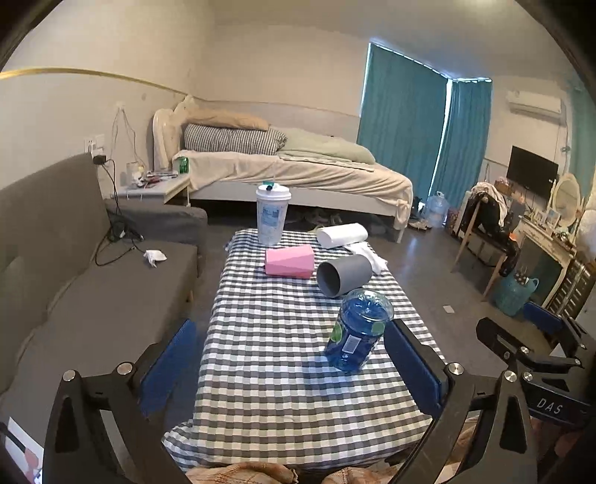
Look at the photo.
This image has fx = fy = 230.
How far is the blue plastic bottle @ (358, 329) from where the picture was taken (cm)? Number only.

25.5

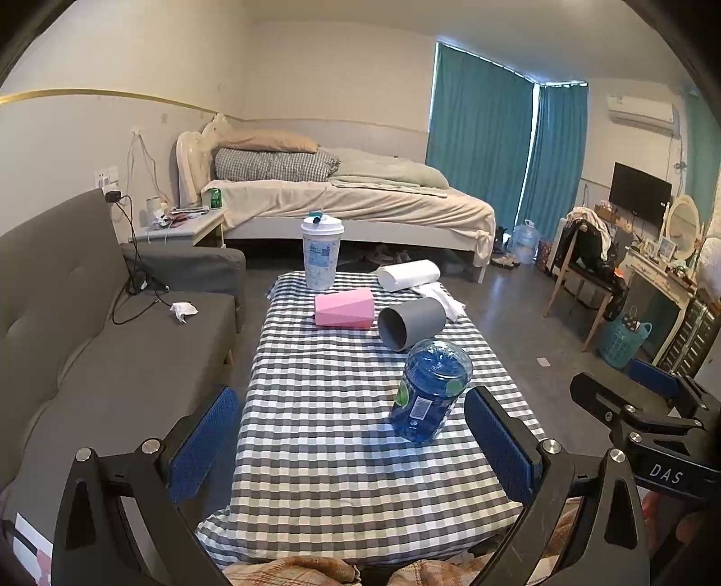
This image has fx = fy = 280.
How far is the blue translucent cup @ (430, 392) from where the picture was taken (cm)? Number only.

25.0

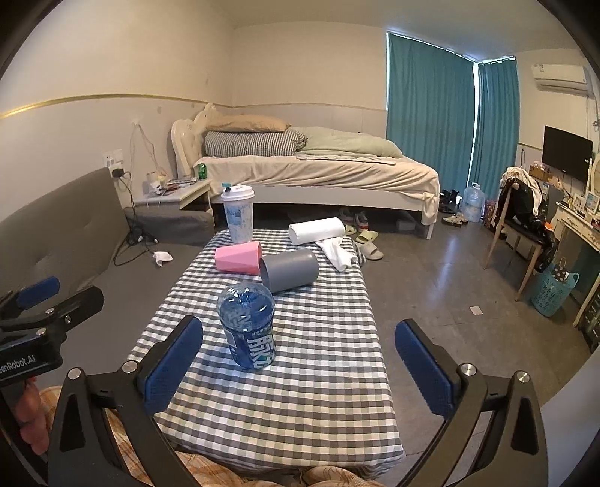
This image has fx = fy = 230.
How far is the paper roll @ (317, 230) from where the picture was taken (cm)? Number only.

59.8

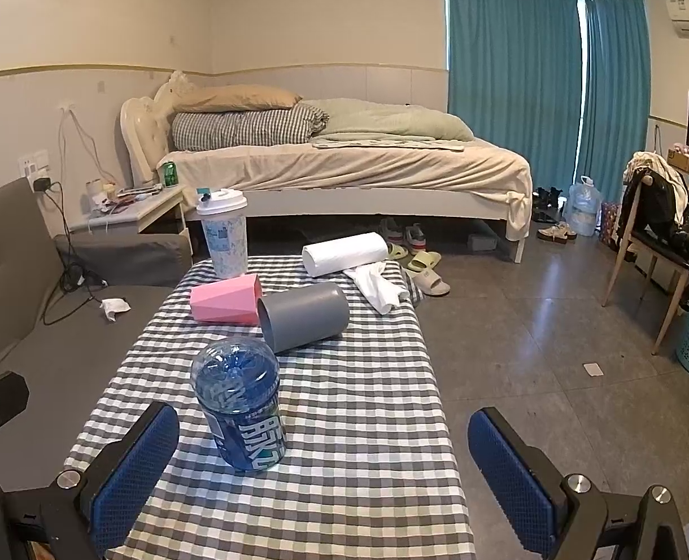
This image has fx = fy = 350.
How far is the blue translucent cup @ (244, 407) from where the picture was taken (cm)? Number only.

23.4

